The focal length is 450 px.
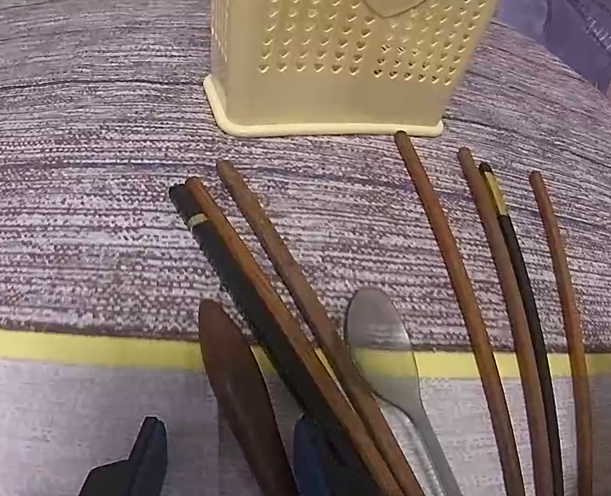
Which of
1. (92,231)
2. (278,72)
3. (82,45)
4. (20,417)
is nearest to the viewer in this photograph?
(20,417)

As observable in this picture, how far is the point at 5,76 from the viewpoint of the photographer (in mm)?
226

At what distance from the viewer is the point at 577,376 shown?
0.541ft

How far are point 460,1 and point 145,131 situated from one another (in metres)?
0.17

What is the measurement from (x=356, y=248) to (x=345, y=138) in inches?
2.98

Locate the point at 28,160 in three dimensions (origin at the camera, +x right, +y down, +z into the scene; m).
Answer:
(-0.129, -0.047, 0.180)

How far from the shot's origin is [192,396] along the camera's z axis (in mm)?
128

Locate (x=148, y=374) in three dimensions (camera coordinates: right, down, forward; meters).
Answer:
(-0.049, 0.039, 0.130)

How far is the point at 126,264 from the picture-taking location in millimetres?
154

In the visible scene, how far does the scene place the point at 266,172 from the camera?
20.0 cm

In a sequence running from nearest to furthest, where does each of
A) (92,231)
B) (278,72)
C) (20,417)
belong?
(20,417), (92,231), (278,72)

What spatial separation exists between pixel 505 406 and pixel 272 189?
0.13 metres

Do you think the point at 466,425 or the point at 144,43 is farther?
the point at 144,43

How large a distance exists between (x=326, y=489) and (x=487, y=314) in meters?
0.12

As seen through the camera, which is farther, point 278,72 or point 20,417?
point 278,72

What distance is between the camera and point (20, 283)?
0.456ft

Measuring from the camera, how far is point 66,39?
264 mm

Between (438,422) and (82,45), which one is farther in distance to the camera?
(82,45)

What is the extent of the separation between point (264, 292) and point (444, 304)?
74 millimetres

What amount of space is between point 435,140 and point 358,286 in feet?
0.42

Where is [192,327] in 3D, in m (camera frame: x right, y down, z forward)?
(-0.038, 0.026, 0.144)

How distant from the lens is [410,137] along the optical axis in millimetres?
247

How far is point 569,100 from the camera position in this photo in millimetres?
375
